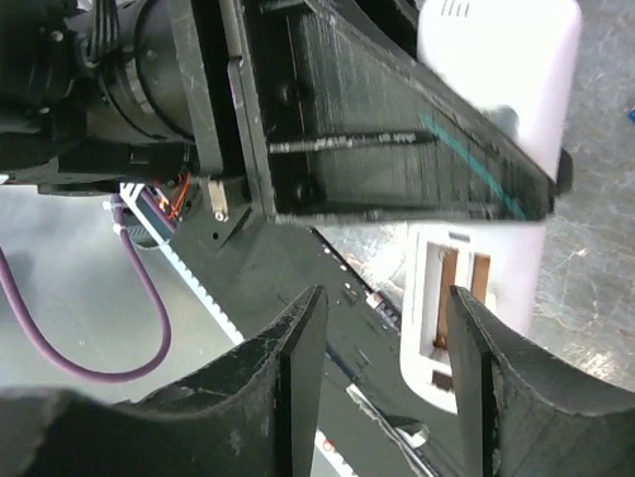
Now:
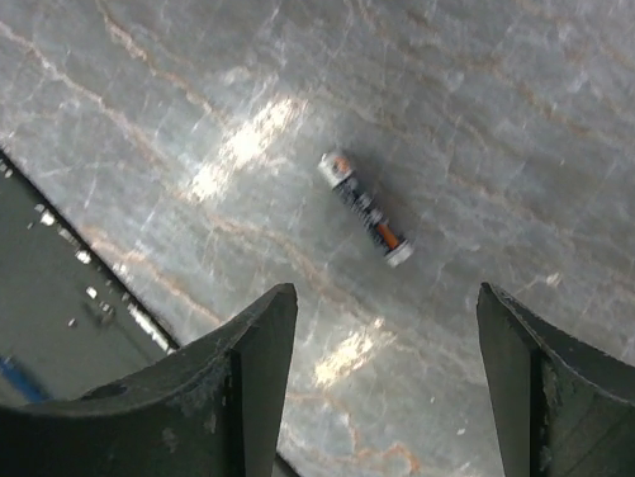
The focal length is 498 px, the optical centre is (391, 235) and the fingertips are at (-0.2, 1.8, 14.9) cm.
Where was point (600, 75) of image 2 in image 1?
[587, 142]
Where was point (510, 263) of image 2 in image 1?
[556, 246]
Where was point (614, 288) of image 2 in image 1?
[618, 253]
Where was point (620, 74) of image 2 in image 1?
[597, 140]
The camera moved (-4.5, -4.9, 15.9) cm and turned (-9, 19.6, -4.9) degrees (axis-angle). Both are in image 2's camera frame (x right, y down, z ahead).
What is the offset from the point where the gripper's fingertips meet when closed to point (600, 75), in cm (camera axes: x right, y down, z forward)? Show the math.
In image 1: (587, 142)
Lens distortion: small
Corrected for the turn = (587, 142) rotated by (9, -19.6, 4.9) degrees = (421, 77)
Shift in x = 421 - 600 = -179 px
Pixels from centre = 421 - 391 = 30 px
Depth = (focal length · move right - pixels from centre · move ahead) / shift = (498 · (-4.5) - 30 · 15.9) / (-179) = (-2241 - 477) / (-179) = -2718 / (-179) = 15.2 cm
Right of the camera = (x - centre x) · depth / focal length = (600 - 391) · 15.2 / 498 = 6.4 cm
Down from the camera = (y - centre y) · depth / focal length = (75 - 235) · 15.2 / 498 = -4.9 cm
From the fingertips = (right, down, depth) - fingertips = (6.4, -4.9, 15.2) - (-0.2, 1.8, 14.9) = (6.6, -6.7, 0.3) cm
Is that point where the fingertips would close? no
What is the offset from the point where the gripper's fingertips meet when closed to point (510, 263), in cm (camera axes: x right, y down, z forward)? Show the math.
In image 1: (556, 246)
Lens distortion: small
Corrected for the turn = (556, 246) rotated by (9, -19.6, 4.9) degrees = (382, 174)
Shift in x = 382 - 510 = -128 px
Pixels from centre = 382 - 391 = -9 px
Depth = (focal length · move right - pixels from centre · move ahead) / shift = (498 · (-4.5) - (-9) · 15.9) / (-128) = (-2241 - (-143.1)) / (-128) = -2097.9 / (-128) = 16.4 cm
Right of the camera = (x - centre x) · depth / focal length = (510 - 391) · 16.4 / 498 = 3.9 cm
Down from the camera = (y - centre y) · depth / focal length = (263 - 235) · 16.4 / 498 = 0.9 cm
From the fingertips = (right, down, depth) - fingertips = (3.9, 0.9, 16.4) - (-0.2, 1.8, 14.9) = (4.1, -0.9, 1.5) cm
Is that point where the fingertips would close? no
